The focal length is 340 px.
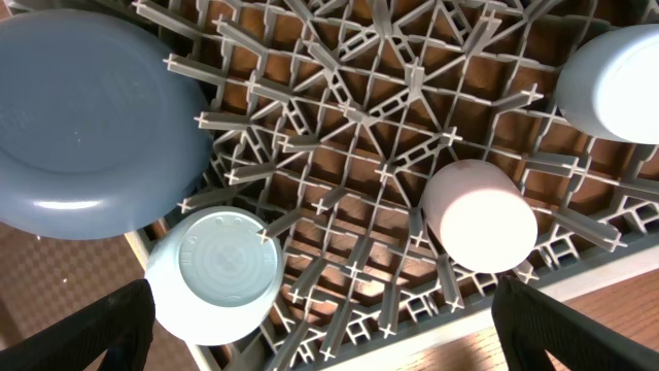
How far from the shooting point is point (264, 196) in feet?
1.126

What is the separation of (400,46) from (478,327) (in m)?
0.260

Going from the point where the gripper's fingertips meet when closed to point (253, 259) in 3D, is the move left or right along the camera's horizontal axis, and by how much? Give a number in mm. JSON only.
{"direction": "left", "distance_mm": 61}

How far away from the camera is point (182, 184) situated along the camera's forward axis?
0.290 metres

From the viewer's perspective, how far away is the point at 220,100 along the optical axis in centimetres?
34.8

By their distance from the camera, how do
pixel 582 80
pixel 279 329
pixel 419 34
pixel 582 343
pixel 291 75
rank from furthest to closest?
pixel 279 329, pixel 291 75, pixel 419 34, pixel 582 80, pixel 582 343

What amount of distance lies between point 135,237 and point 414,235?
0.336 metres

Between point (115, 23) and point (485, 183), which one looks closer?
point (485, 183)

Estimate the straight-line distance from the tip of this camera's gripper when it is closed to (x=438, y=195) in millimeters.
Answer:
176

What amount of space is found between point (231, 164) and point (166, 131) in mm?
88

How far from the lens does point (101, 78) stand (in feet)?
0.858

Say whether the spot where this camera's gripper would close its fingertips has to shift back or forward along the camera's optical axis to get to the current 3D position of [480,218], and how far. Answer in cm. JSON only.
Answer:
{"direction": "forward", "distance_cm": 11.3}

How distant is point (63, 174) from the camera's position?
0.240 metres

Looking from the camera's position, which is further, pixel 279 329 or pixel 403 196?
pixel 279 329

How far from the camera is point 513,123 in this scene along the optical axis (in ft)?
0.953

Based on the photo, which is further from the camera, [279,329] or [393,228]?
[279,329]

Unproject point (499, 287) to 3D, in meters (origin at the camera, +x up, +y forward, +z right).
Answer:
(-0.029, 0.093, 0.048)

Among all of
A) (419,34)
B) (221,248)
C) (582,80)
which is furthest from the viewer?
(419,34)

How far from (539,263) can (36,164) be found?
40.8 cm

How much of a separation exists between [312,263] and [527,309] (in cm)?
25.4

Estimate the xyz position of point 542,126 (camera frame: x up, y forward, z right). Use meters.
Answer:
(0.047, 0.274, 0.179)

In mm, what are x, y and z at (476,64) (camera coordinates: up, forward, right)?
(104, 290, 131)

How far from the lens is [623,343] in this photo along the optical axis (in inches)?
2.44

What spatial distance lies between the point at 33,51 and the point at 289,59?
202 mm

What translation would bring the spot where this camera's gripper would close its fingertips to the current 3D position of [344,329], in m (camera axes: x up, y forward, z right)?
(-0.096, 0.205, 0.017)

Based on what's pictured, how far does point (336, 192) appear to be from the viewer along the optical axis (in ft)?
0.988

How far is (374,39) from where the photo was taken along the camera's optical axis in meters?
0.298
